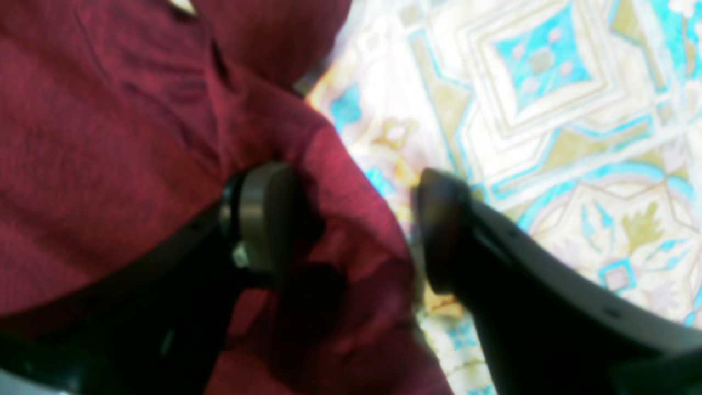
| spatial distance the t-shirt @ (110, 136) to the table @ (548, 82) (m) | 0.164 |
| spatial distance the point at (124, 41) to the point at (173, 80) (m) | 0.022 |
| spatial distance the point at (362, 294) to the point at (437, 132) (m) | 0.066 |
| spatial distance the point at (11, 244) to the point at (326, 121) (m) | 0.144 |
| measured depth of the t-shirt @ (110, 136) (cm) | 11.5 |
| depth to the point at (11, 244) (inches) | 4.9 |
